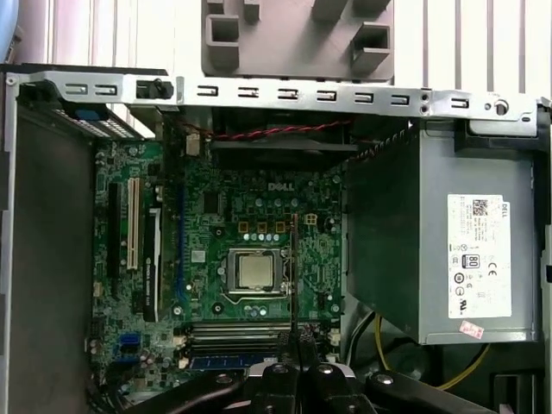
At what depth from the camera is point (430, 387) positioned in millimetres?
101

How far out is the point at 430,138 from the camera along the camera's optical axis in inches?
8.45

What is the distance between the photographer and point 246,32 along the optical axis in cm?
35.5

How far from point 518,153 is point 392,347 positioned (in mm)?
237

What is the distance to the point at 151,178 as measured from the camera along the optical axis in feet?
1.10

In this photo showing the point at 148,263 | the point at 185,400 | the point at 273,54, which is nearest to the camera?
the point at 185,400

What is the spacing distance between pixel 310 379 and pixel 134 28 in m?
0.38

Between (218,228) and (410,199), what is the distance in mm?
187

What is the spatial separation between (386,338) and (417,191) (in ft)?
0.70

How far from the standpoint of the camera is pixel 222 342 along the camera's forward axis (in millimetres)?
335

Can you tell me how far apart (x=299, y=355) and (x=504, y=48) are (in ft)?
1.43

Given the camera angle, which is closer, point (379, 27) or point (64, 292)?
point (64, 292)

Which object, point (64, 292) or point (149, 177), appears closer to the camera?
point (64, 292)

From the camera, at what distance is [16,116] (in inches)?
7.23

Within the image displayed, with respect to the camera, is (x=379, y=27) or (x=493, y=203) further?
(x=379, y=27)

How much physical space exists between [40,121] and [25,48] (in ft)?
0.49

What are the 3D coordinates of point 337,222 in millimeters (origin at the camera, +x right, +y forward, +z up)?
(65, 353, -11)

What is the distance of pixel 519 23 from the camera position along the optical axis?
15.36 inches

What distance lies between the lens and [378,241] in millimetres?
279

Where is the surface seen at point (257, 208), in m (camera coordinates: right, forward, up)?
(-0.018, 0.345, 0.003)

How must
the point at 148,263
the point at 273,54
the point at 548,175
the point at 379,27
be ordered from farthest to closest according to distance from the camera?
the point at 273,54 > the point at 379,27 > the point at 148,263 > the point at 548,175

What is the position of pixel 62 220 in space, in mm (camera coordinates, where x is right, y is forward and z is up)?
(-175, 280, -7)

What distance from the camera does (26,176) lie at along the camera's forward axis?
9.14 inches
